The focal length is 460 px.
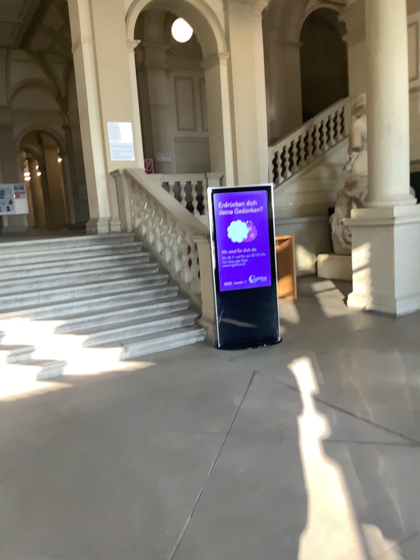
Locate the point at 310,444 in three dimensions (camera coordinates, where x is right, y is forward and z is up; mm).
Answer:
(657, 2996, -1102)

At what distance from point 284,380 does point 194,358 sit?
1181mm

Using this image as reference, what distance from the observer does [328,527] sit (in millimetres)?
2211

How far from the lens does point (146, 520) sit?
2357 mm

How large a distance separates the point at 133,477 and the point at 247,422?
0.96m

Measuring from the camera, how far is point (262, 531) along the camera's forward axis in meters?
2.23

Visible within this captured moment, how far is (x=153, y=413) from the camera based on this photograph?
11.8 feet

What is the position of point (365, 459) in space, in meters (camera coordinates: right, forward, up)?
(0.94, 2.77, -1.11)

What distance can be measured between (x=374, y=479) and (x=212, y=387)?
176 cm

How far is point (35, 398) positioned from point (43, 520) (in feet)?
6.06

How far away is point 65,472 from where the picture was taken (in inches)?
112

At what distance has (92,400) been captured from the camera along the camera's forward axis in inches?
156

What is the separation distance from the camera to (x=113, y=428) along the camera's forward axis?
11.1 feet

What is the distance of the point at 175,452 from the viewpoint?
9.79 ft

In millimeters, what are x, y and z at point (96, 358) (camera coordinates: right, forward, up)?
(-1213, 4977, -913)

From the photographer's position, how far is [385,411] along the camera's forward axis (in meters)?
3.39
